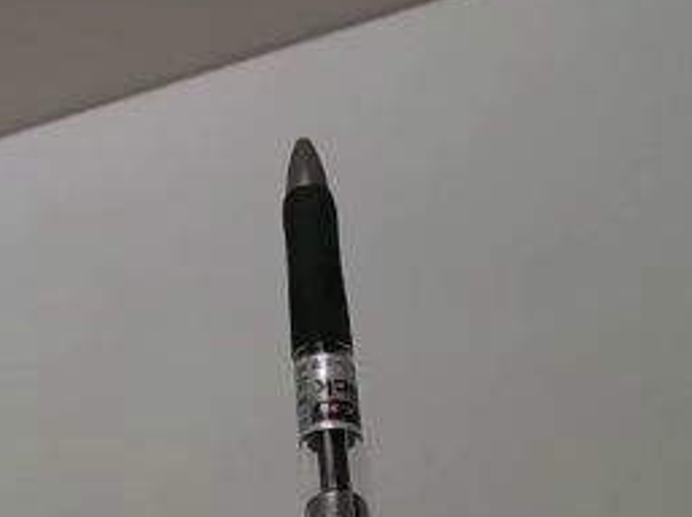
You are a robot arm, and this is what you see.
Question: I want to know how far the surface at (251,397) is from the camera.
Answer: 32.5 cm

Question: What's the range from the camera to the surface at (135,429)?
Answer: 32.1 cm

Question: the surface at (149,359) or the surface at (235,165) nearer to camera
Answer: the surface at (149,359)

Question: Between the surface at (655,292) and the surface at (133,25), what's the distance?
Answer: 23.7 cm

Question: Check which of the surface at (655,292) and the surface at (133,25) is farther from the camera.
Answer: the surface at (133,25)

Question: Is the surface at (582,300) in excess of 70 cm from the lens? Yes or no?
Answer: no

